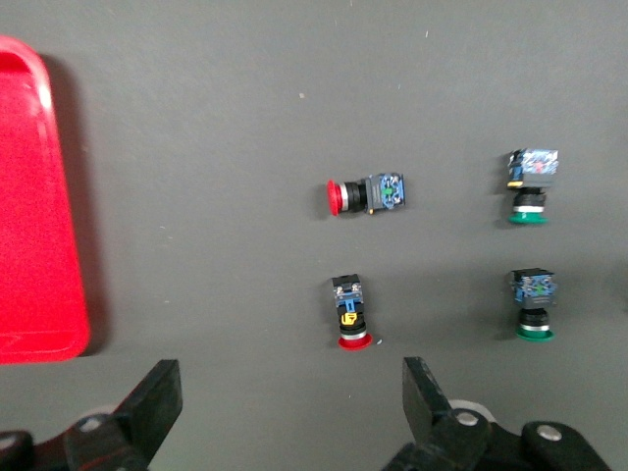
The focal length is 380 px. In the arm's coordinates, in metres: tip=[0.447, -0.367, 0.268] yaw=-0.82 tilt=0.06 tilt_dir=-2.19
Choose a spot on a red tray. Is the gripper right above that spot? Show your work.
Red tray: at (33, 217)
Where the gripper would land: (305, 258)
Error right in the picture ≈ -0.299 m
Error up in the picture ≈ 0.056 m
Picture right, in the arm's axes = (cos(yaw), sin(yaw)) = (cos(-0.82), sin(-0.82)) = (0.682, -0.731)
Picture up, in the arm's axes = (-sin(yaw), cos(yaw)) = (0.731, 0.682)
Move = error right · picture right + error up · picture up = -0.299 · (0.682, -0.731) + 0.056 · (0.731, 0.682) = (-0.163, 0.257) m
Target = tip + move = (0.447, -0.367) + (-0.163, 0.257) = (0.284, -0.110) m
Length of the move = √((-0.163)² + 0.257²) = 0.304 m
Lined up (within 0.02 m)? 0.304 ≥ 0.02, so no
